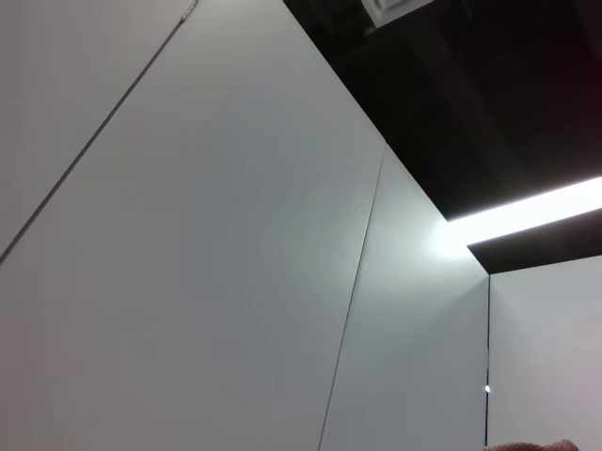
- depth at the pale wall panel near (189, 283) (inches): 22.8
- camera depth of the point at (87, 84) (inches): 21.7
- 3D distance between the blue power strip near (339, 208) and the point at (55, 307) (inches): Not visible.
- measured distance the light strip near (536, 211) to the point at (582, 113) (inches): 29.2
- depth reading for the point at (506, 206) (inches): 125.2
